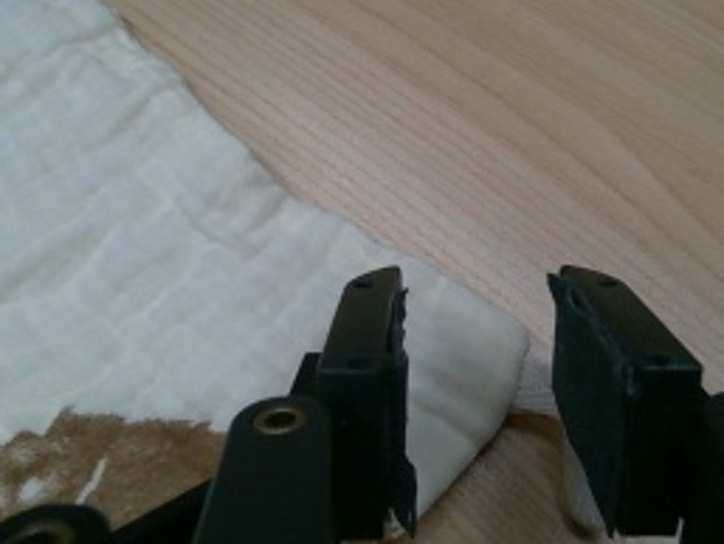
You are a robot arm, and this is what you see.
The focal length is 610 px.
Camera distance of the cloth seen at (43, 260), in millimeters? I'd estimate 146 mm.
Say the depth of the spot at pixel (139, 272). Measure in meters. Roughly 0.142 m.
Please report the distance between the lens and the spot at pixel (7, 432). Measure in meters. Its depth is about 0.128 m.
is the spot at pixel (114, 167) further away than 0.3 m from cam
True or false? False
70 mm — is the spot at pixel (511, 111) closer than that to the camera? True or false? False
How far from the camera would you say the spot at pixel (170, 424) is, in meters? Maybe 0.123 m.
